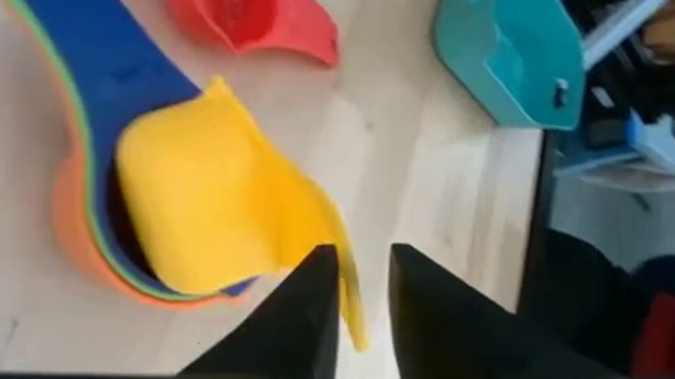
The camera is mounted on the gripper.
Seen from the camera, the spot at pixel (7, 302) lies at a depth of 20.9 cm.
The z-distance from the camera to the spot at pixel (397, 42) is 40.2 cm.
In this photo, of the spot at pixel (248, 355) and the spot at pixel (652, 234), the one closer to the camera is the spot at pixel (248, 355).
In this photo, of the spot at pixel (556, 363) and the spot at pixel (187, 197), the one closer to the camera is the spot at pixel (556, 363).
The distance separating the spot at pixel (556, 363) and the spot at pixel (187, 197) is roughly 14.7 cm.
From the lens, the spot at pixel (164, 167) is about 18.2 cm away.
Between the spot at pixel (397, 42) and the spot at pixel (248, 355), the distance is 36.8 cm.
